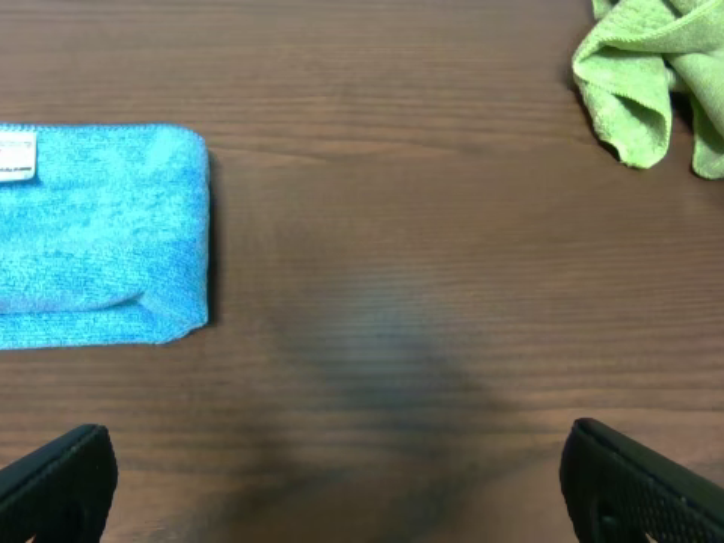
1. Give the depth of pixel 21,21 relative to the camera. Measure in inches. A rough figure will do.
Approximately 15 in.
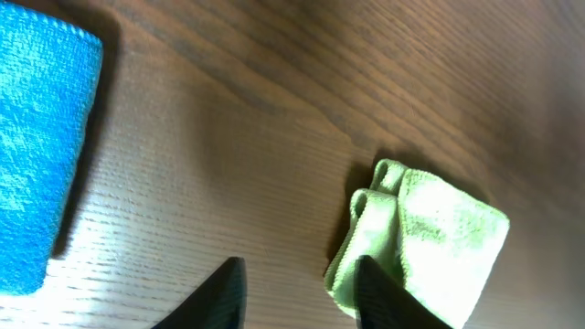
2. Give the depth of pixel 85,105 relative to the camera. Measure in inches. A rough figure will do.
Approximately 5 in.
